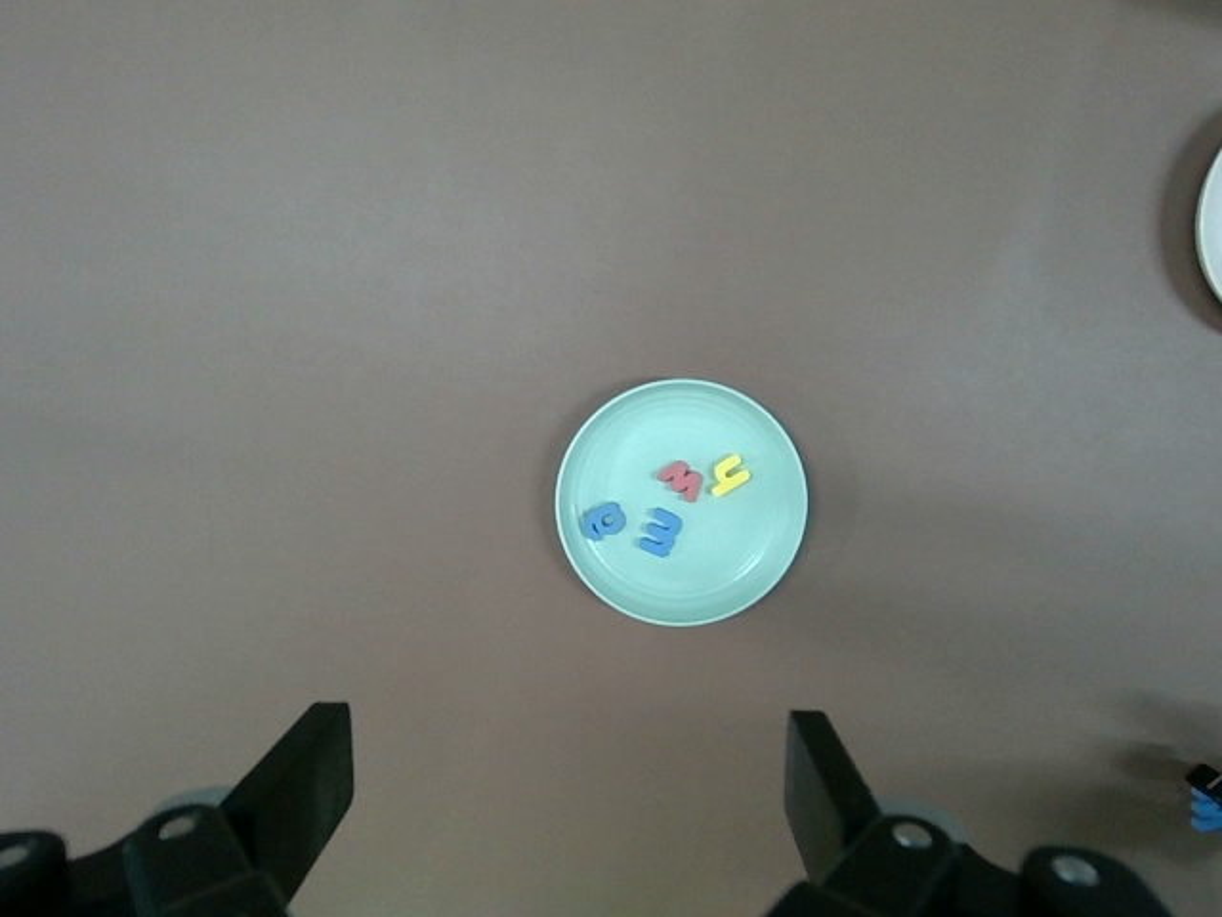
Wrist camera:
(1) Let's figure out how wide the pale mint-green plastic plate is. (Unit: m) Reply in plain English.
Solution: Close to 0.199 meters.
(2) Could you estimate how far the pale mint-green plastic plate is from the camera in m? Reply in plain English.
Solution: 0.608 meters, roughly.
